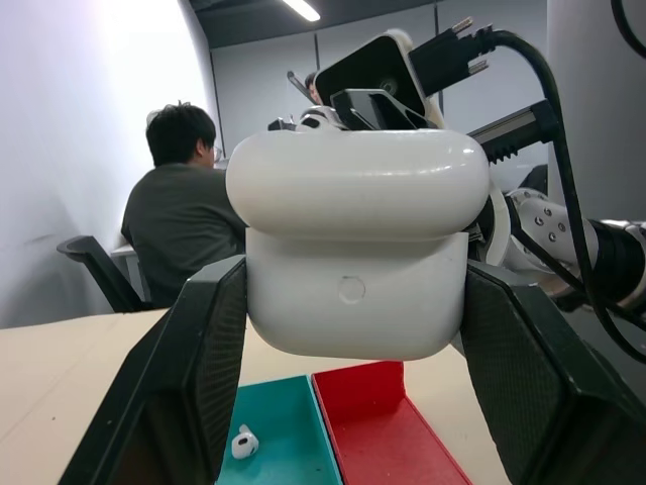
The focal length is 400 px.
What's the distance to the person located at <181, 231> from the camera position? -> Depth: 1.042 metres.
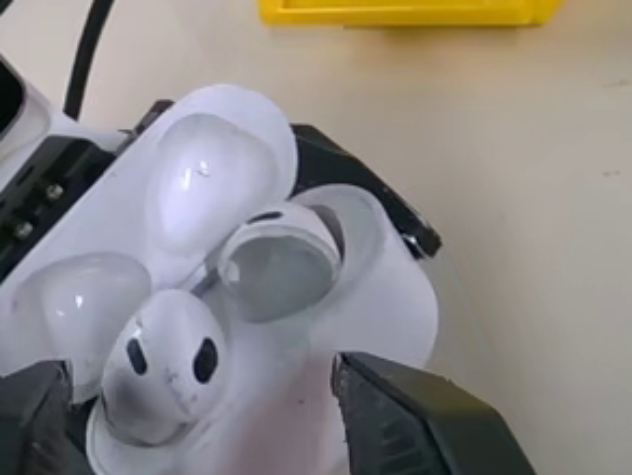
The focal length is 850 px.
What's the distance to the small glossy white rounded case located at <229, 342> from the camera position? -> Depth: 0.115 metres.
